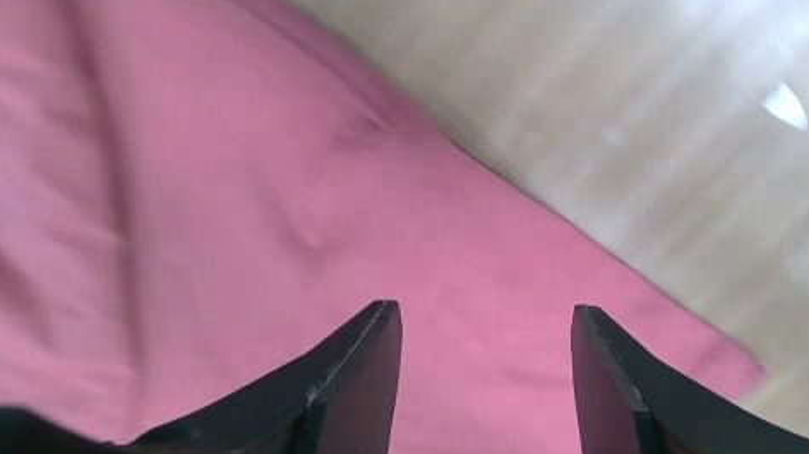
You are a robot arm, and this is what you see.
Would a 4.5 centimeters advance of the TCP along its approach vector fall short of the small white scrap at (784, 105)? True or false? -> true
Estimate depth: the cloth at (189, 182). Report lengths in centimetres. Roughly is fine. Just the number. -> 24
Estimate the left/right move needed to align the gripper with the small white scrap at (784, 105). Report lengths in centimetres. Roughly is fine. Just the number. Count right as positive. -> 10
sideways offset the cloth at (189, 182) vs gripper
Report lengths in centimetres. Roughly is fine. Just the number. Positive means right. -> -11
